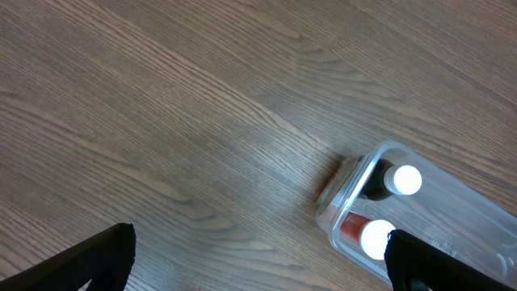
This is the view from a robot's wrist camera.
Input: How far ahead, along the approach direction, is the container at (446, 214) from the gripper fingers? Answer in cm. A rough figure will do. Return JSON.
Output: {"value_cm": 23}
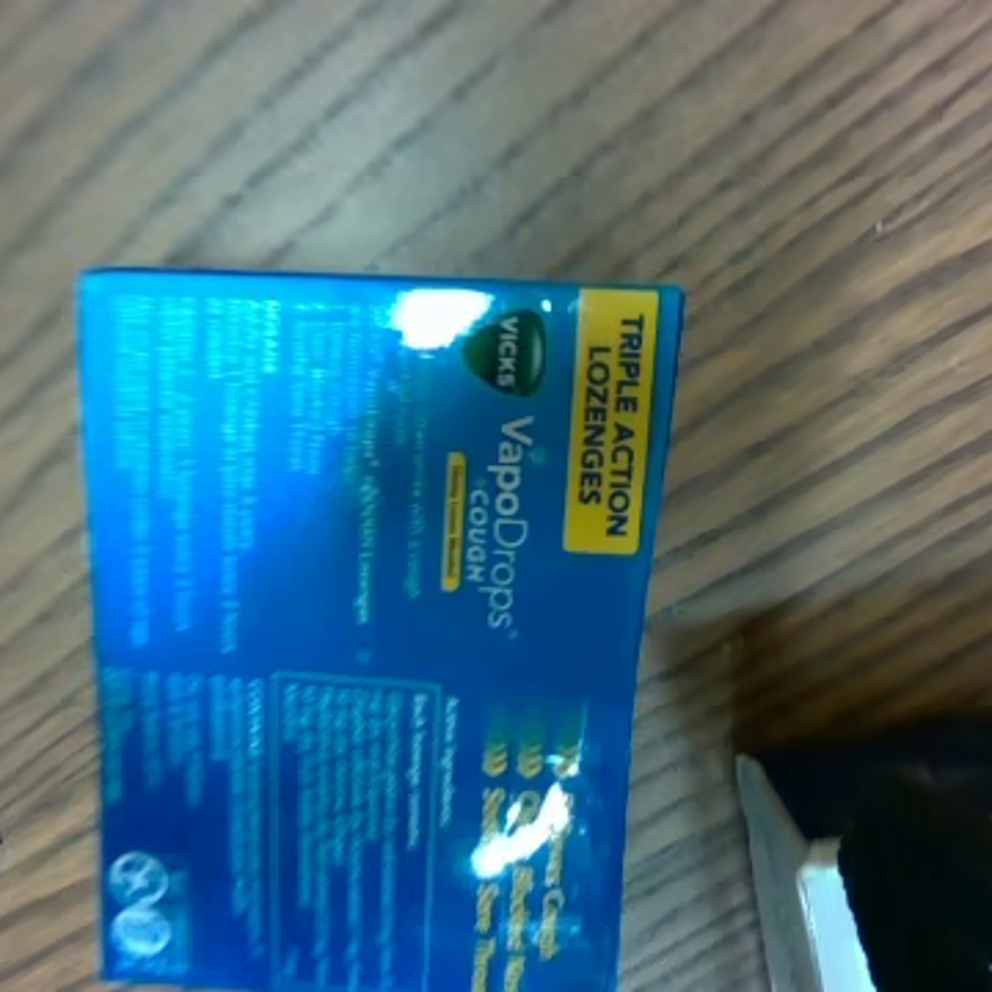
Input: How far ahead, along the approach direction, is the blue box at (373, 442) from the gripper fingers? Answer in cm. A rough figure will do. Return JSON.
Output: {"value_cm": 4}
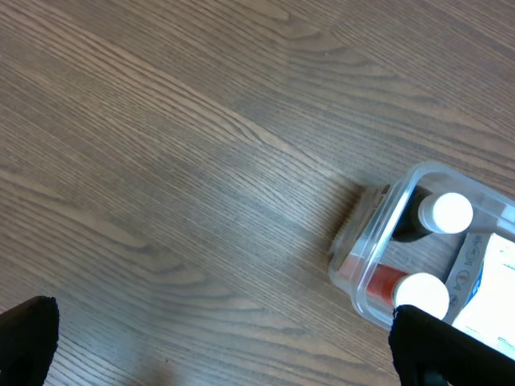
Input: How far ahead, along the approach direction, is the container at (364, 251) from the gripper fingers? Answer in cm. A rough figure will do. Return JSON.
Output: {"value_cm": 16}
